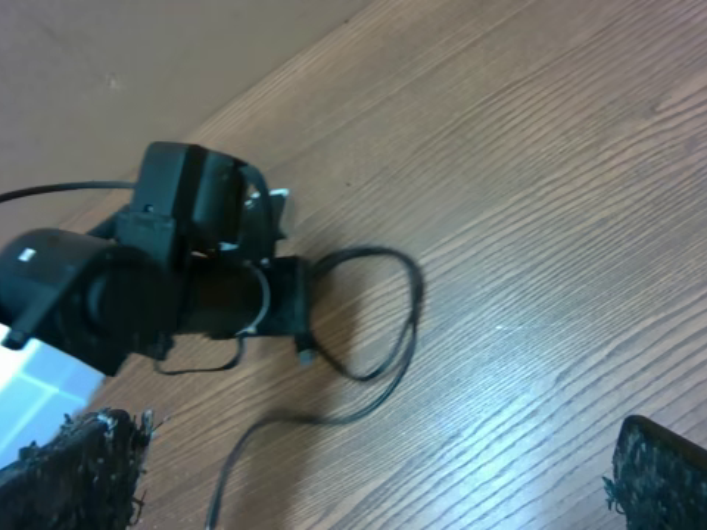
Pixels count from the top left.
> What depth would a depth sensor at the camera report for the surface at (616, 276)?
397 mm from the camera.
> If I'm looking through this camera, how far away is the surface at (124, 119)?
Approximately 655 mm.
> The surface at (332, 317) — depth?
Estimated at 492 mm.
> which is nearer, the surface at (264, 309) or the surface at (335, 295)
The surface at (264, 309).
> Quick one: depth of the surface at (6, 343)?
Its depth is about 233 mm.
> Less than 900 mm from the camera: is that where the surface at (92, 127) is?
Yep
